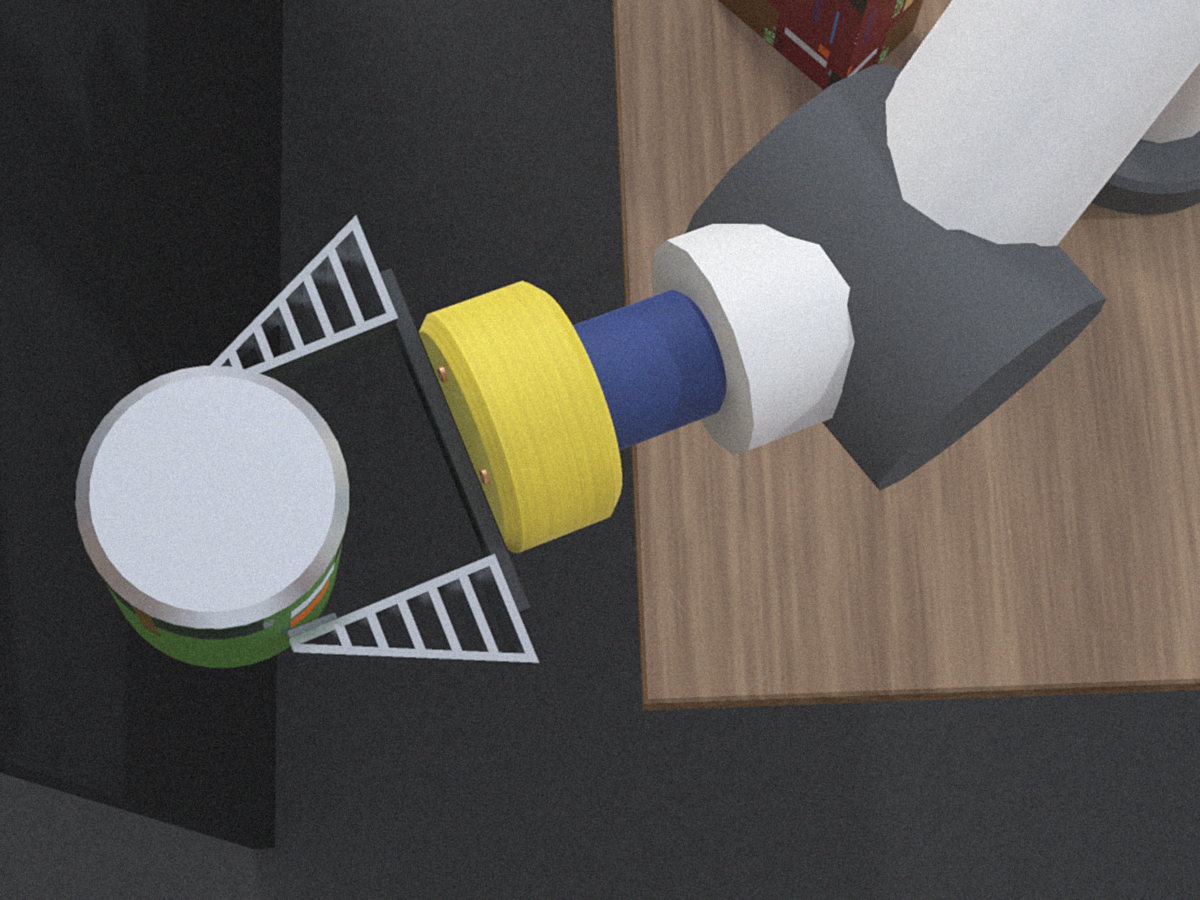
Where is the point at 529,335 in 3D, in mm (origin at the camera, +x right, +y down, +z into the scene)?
(-21, -34, 545)

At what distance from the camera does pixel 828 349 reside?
56.7cm

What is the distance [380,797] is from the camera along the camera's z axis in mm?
1713

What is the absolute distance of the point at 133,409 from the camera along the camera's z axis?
502 millimetres

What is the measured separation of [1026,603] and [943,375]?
0.365 meters

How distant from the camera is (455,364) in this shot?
543 millimetres

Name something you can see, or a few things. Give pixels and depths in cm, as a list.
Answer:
- can (214, 513): 50.0 cm

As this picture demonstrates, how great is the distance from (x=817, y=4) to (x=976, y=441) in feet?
0.755

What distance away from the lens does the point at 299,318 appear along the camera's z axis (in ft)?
6.034

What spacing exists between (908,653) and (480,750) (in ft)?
2.944

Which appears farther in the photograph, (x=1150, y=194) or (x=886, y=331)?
(x=1150, y=194)

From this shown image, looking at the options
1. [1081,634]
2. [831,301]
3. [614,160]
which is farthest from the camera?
[614,160]

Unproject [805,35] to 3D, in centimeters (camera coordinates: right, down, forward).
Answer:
(10.5, -21.2, 93.4)

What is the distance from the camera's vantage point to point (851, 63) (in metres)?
0.922

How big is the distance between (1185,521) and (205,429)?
22.28 inches

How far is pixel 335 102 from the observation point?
1902 mm

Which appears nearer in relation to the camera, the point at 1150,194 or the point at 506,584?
the point at 506,584

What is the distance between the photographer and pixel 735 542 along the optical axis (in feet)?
2.957
